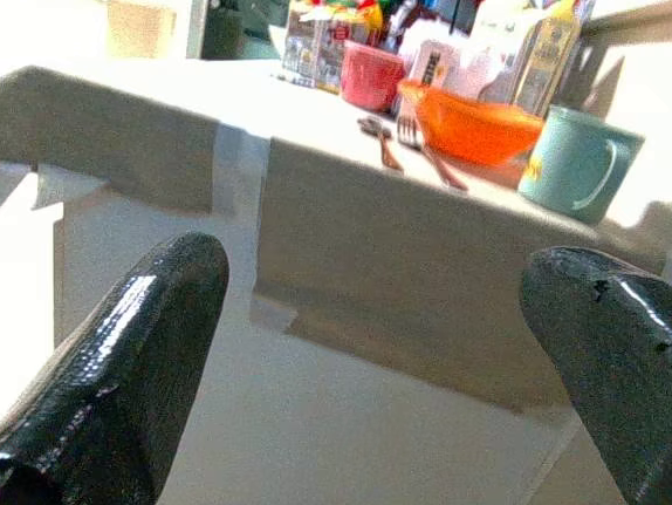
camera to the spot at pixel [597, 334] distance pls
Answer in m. 0.077 metres
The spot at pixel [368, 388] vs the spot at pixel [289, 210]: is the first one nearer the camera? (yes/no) no
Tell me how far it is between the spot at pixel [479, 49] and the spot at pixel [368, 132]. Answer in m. 0.232 metres
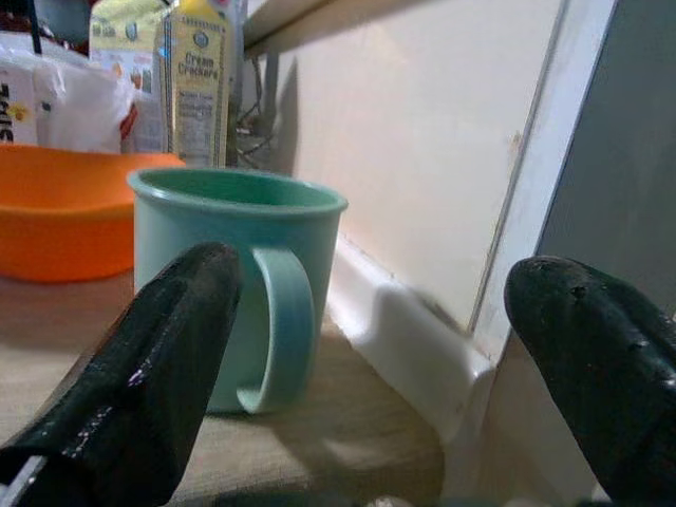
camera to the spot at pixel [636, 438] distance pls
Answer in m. 0.065 metres
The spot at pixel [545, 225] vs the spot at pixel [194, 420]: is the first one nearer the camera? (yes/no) no
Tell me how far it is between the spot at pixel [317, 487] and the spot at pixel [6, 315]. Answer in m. 0.158 metres
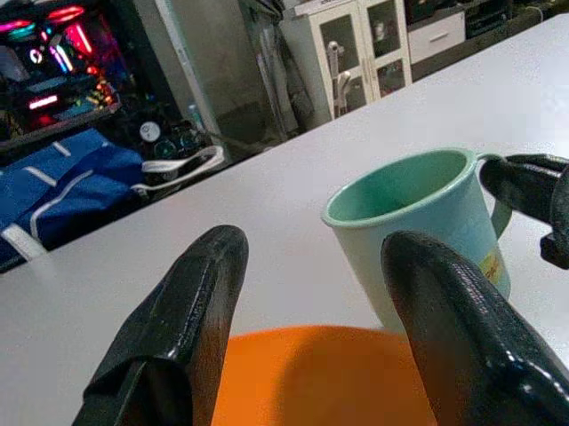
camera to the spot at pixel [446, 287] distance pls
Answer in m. 0.070 metres
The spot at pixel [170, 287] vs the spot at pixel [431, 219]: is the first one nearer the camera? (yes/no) yes
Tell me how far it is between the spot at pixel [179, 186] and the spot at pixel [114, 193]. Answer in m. 0.112 metres
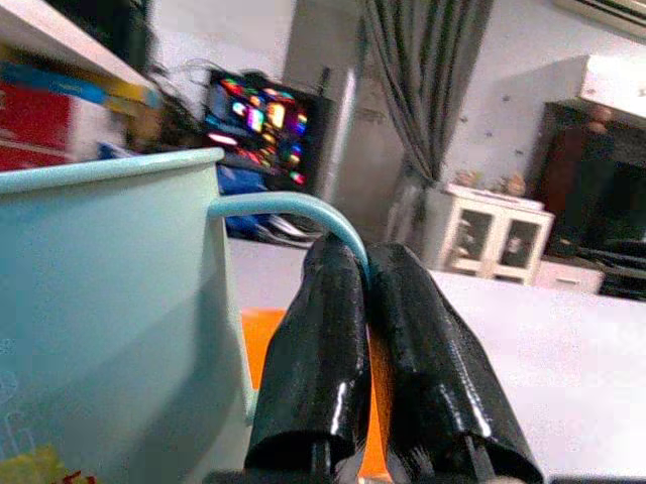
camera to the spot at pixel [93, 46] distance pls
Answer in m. 0.671 metres
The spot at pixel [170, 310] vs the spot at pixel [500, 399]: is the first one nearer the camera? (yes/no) no
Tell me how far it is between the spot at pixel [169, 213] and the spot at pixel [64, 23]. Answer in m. 0.631 metres
